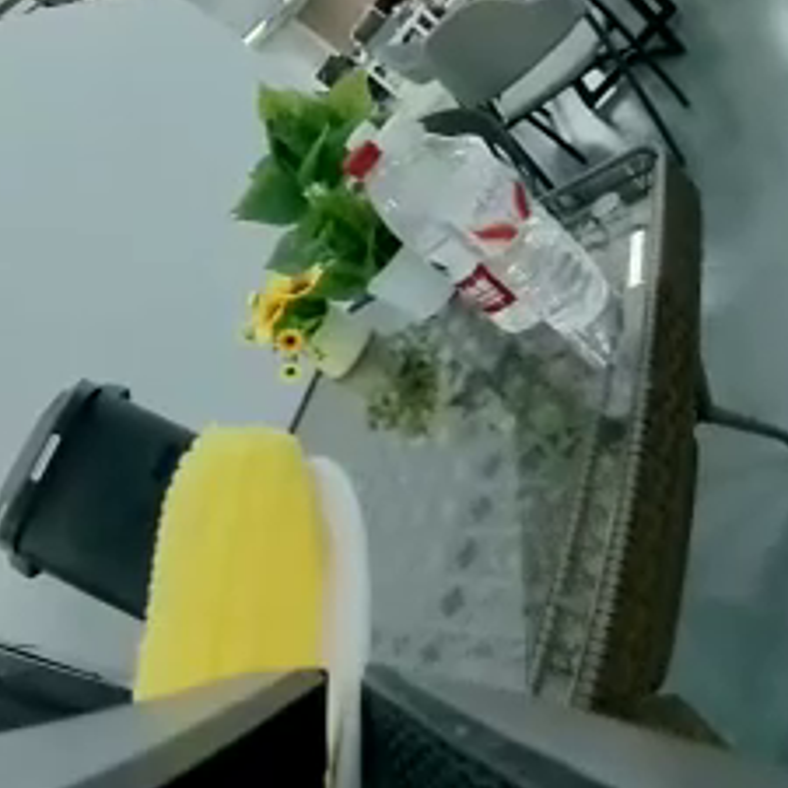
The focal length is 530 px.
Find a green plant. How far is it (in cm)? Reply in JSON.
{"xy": [299, 187], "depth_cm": 52.9}
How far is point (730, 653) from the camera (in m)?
0.71
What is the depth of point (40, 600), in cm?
159.1
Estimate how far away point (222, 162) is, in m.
2.33
